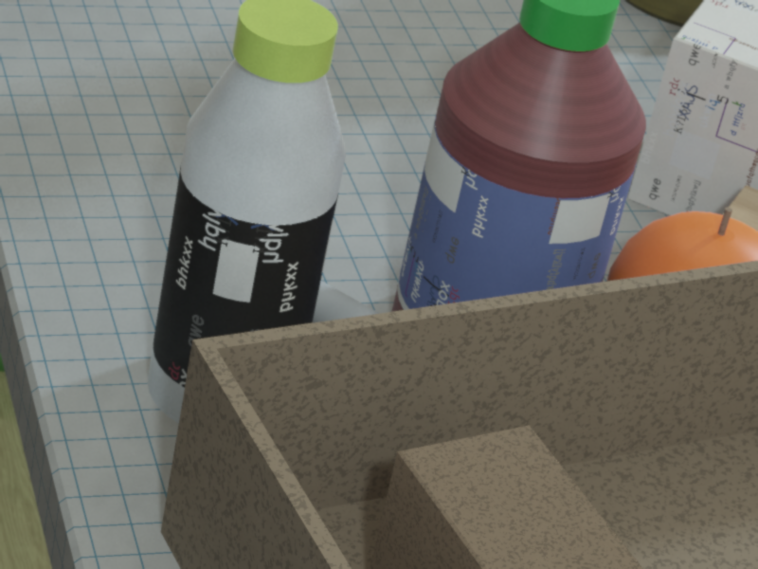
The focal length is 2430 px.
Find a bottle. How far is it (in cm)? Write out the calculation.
Location: (525, 162)
Edge pixels: (430, 138), (629, 184)
Size in pixels = sqrt((629 - 430)**2 + (184 - 138)**2) = 204 px
Actual size ~ 6.7 cm
Depth = focal length * actual size / size in pixels = 2430 * 6.7 / 204 = 79.8 cm
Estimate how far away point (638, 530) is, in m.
0.782
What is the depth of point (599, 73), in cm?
78.0
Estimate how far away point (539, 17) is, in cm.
77.0
